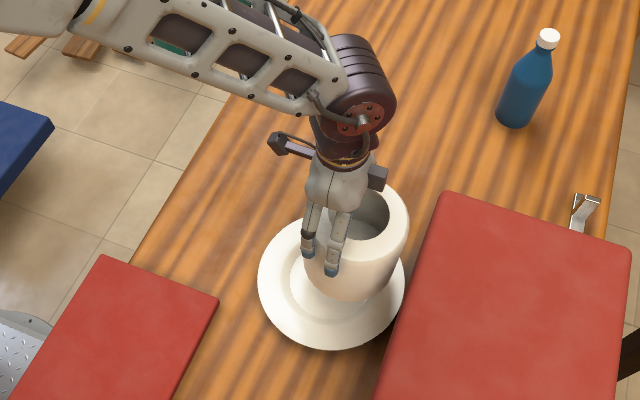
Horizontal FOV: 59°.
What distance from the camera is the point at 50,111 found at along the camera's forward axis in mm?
2059

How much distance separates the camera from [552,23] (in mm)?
1194

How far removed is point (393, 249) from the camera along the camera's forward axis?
2.325 feet

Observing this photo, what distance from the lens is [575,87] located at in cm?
110.5

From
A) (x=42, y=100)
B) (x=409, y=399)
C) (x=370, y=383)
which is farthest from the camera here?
(x=42, y=100)

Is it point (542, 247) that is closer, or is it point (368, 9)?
point (542, 247)

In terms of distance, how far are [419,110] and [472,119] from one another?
100 mm

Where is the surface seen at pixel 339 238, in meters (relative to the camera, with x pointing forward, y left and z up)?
(0.666, -0.023, -0.045)

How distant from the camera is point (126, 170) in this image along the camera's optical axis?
1932 mm

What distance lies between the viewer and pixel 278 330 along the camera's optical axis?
0.859 metres

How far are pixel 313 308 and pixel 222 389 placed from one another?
0.579 feet

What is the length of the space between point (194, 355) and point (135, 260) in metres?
0.189

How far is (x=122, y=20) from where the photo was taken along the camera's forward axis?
359 mm

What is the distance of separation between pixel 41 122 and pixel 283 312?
1261mm

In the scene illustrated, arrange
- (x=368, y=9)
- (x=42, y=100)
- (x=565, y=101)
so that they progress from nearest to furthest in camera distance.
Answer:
(x=565, y=101) < (x=368, y=9) < (x=42, y=100)

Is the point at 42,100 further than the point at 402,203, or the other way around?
the point at 42,100

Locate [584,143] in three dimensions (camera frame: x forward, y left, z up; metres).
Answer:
(1.038, -0.482, 0.103)

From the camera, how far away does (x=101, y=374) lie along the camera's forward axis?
80.6 centimetres

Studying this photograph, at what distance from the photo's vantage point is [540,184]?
99.3cm

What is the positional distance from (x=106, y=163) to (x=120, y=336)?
1239 millimetres

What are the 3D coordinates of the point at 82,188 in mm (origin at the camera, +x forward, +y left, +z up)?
(1895, 791, 38)

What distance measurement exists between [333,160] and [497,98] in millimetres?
616

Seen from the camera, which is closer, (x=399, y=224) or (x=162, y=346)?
(x=399, y=224)
